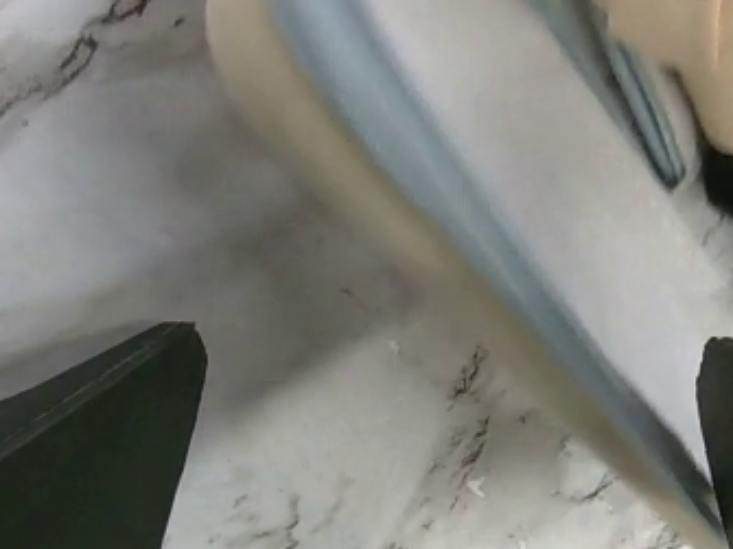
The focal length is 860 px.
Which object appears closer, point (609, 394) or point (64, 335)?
point (609, 394)

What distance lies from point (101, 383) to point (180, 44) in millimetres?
60

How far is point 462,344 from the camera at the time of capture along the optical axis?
0.621 ft

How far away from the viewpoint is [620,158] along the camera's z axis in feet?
0.600

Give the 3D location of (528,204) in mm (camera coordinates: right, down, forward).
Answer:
(31, -13, 161)

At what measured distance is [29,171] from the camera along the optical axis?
0.469 ft

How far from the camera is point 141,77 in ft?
0.477

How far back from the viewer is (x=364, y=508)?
0.191 meters

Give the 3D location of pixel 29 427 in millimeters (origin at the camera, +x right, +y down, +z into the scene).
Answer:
(-38, 17, 103)

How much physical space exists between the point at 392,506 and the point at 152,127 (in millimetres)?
98

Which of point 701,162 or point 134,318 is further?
point 701,162

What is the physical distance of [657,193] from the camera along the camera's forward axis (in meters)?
0.193

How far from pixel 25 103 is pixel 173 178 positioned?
2.6cm

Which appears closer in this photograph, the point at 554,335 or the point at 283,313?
the point at 554,335

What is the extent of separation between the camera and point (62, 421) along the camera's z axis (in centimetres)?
10.7

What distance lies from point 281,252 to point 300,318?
0.014 metres

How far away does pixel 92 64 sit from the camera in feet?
0.465
